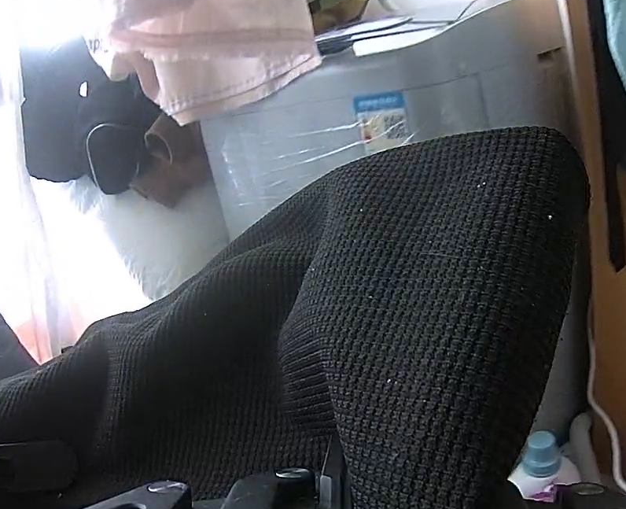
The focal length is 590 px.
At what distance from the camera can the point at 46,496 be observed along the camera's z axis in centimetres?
19.7

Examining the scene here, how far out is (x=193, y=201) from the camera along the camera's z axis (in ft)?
3.223

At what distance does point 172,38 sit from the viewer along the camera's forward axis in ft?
1.897

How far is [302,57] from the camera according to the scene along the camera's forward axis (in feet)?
2.220

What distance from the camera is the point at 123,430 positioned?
173 millimetres

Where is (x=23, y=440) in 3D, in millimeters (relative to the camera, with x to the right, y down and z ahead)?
(-113, 68, 197)

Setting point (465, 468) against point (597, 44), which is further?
point (597, 44)

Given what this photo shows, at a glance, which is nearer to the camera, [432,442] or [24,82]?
[432,442]

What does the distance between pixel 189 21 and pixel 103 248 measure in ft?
1.968

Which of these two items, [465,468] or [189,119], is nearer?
[465,468]

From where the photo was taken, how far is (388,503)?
9.1 cm

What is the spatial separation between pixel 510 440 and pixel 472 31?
649 mm

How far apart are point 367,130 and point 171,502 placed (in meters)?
0.619

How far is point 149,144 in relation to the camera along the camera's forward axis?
0.935m

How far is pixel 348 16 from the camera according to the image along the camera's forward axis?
1002 mm

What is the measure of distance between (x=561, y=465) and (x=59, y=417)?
742 mm

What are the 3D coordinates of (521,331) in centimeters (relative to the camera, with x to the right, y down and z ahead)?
(3.6, 1.3, 9.5)

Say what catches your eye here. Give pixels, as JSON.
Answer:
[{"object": "black knit garment", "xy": [423, 310]}]
